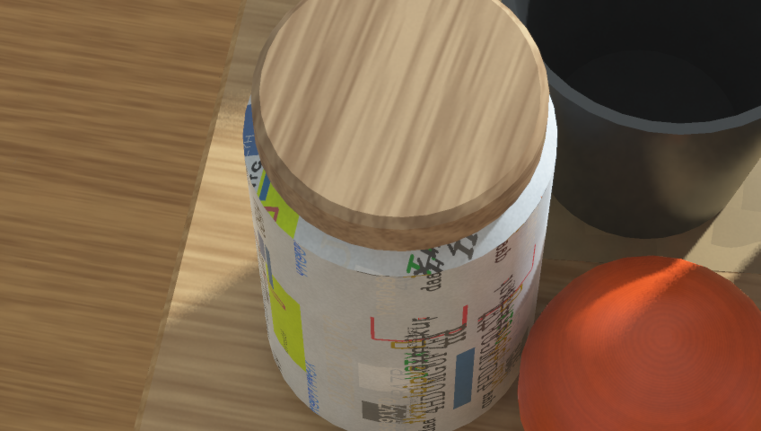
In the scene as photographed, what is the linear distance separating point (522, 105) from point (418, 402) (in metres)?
0.105

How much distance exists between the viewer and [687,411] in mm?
544

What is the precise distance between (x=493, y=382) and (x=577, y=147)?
0.063m

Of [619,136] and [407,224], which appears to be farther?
[619,136]

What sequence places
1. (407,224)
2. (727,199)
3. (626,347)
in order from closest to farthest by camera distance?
1. (407,224)
2. (626,347)
3. (727,199)

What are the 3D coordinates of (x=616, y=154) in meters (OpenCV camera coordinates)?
(0.058, -0.015, 0.570)

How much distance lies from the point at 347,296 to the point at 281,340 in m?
0.065

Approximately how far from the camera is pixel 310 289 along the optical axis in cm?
52.9

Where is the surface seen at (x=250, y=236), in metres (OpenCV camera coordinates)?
(-0.036, 0.006, 0.633)

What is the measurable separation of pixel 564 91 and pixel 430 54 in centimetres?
5.7

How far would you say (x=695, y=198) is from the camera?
1.973ft

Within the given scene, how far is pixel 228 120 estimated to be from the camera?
648 mm

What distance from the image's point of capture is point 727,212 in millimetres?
635

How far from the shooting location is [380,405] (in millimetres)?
578

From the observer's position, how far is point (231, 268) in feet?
2.063

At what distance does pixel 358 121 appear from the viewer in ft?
1.642

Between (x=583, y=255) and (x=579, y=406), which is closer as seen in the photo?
(x=579, y=406)

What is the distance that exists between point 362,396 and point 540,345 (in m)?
0.047

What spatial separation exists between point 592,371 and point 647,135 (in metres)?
0.058

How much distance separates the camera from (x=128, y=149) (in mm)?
1580

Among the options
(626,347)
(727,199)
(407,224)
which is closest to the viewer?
(407,224)

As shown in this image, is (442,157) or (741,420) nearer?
(442,157)

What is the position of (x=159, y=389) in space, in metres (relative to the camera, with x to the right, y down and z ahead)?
(-0.059, 0.046, 0.613)
